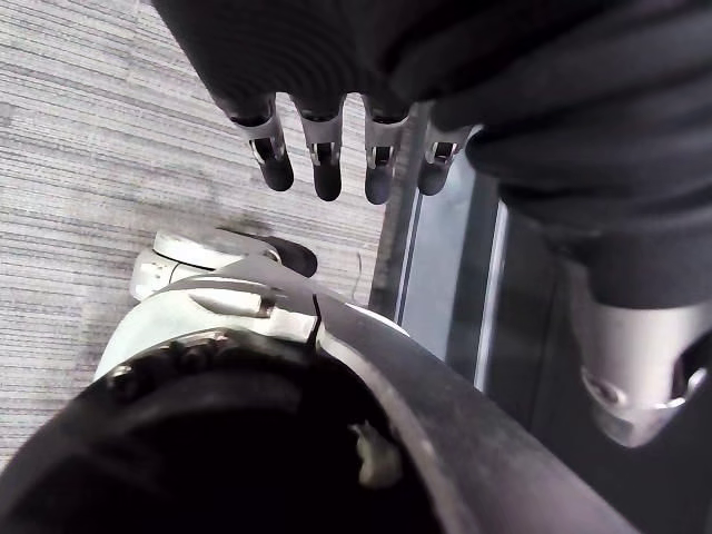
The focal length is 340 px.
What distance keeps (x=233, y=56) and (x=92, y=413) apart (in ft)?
0.251

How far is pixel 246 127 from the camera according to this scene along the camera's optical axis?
118mm

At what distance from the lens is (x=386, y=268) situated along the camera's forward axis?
26.20 inches

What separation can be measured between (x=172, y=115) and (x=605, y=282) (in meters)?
0.610

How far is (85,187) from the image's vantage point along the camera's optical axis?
481 millimetres

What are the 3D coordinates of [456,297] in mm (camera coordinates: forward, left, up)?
(580, -156, -35)

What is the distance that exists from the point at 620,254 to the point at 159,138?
0.605 meters

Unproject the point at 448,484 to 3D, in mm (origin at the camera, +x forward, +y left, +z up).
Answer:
(41, -10, -25)

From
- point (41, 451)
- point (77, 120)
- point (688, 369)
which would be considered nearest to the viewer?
point (41, 451)

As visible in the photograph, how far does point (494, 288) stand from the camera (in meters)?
0.605

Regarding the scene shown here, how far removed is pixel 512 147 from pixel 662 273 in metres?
0.038

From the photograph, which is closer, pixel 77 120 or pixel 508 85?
pixel 508 85

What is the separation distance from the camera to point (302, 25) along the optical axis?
65 mm

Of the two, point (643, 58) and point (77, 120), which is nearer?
point (643, 58)

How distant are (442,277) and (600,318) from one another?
1.618 feet

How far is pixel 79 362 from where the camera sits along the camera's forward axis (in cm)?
49.5

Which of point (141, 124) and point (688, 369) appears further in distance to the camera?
point (141, 124)

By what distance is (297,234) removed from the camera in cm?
59.6

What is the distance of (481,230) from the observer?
1.920ft

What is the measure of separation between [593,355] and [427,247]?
0.471m

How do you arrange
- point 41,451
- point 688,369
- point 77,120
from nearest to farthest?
point 41,451 < point 688,369 < point 77,120

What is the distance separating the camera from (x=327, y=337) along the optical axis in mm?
71

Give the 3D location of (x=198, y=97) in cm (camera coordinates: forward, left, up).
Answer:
(52.4, 25.8, 27.7)
